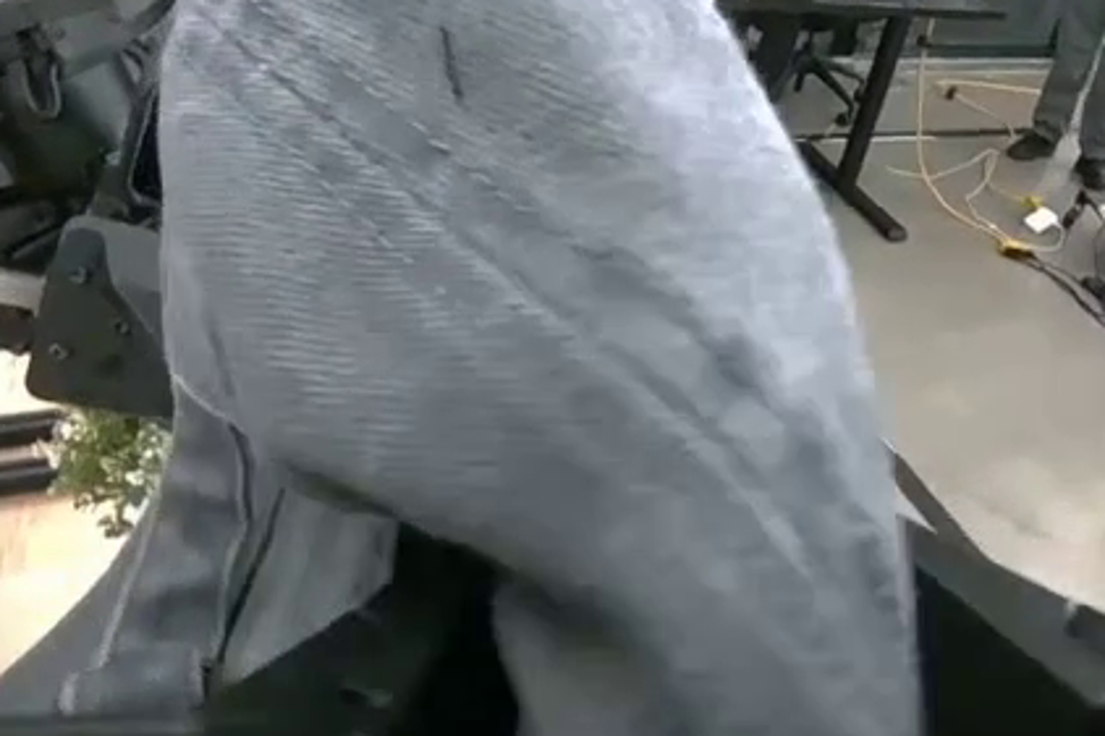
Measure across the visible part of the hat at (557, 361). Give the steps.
Physical size ≈ 7.1 cm
Edges: (162, 277), (879, 430)
Apparent size = √((879 - 162)² + (430 - 277)²) = 733 px
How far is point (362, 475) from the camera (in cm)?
7.6
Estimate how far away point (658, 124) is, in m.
0.075
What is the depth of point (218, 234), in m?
0.078
